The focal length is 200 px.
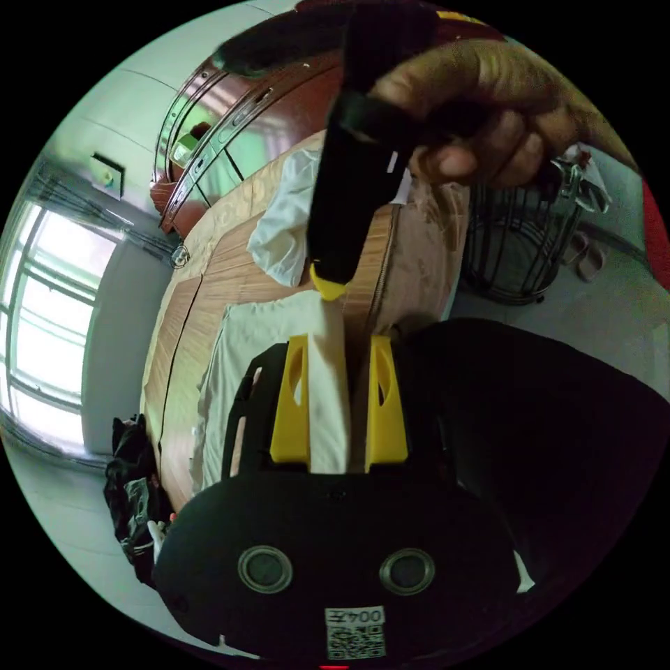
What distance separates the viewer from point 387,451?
6.2cm

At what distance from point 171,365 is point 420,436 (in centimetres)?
101.2

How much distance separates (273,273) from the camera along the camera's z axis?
0.351 meters

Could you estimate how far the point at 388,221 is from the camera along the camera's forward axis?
10.76 inches

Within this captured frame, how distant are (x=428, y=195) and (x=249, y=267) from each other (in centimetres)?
45.4

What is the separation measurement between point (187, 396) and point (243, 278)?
42.9 centimetres

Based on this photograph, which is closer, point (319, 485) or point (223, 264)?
point (319, 485)

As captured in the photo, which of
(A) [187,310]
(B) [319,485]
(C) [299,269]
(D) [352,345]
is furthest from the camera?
(A) [187,310]

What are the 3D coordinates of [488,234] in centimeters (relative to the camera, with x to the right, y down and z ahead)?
(48.8, -34.9, 47.4)

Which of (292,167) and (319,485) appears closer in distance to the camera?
(319,485)

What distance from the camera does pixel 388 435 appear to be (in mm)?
67

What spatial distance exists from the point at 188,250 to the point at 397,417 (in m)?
1.639

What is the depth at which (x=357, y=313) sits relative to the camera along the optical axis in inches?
10.65

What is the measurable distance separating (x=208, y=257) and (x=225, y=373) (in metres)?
0.698

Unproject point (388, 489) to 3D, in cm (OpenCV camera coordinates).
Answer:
(1.4, 4.3, 4.6)

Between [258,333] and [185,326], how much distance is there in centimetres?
60.4

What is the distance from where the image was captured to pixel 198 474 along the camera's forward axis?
0.371 metres

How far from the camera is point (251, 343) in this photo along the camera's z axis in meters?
0.358

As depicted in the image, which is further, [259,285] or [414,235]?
[259,285]

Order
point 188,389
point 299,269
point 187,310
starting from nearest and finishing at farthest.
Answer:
point 299,269 < point 188,389 < point 187,310

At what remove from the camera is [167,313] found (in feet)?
3.399

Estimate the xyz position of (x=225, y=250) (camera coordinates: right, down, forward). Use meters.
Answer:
(-0.445, -0.351, 0.642)

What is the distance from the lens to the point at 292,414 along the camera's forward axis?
0.073 meters
